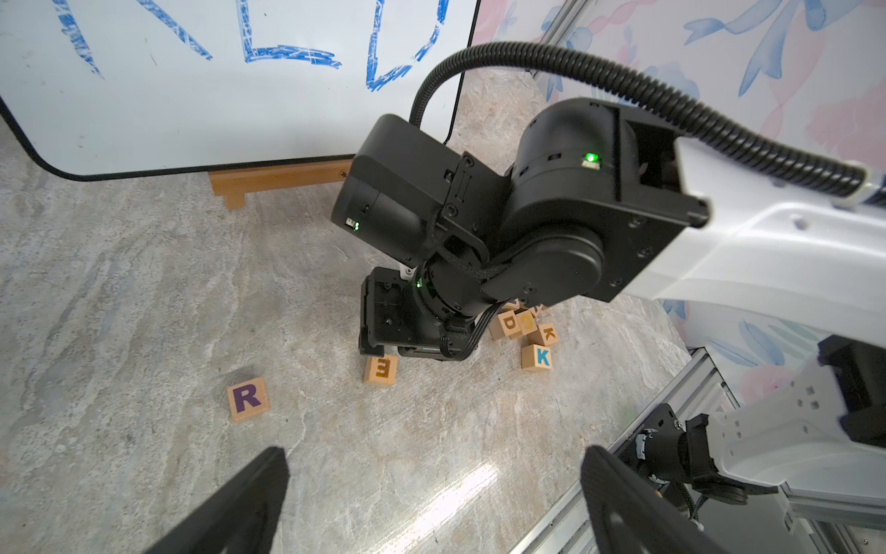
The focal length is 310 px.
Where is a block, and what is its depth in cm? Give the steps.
Location: (247, 395)
Edge pixels: (242, 382), (253, 416)
Apparent size = sqrt((253 - 242)**2 + (416 - 382)**2) = 36 px
True size ~ 3.1 cm
Distance = focal length * true size / apparent size = 310 * 3.1 / 36 = 26.7 cm
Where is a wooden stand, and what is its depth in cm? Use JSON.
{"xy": [232, 181], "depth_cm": 31.7}
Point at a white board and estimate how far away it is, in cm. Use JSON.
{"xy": [140, 87], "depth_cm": 25.2}
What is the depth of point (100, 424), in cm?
25.7
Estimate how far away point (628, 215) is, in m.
0.118
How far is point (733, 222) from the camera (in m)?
0.118
